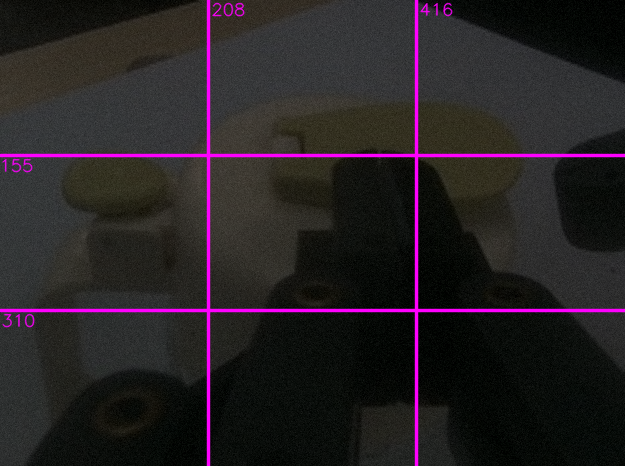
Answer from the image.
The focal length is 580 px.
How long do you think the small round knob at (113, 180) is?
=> 22 millimeters
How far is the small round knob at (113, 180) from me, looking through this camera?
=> 124 millimeters
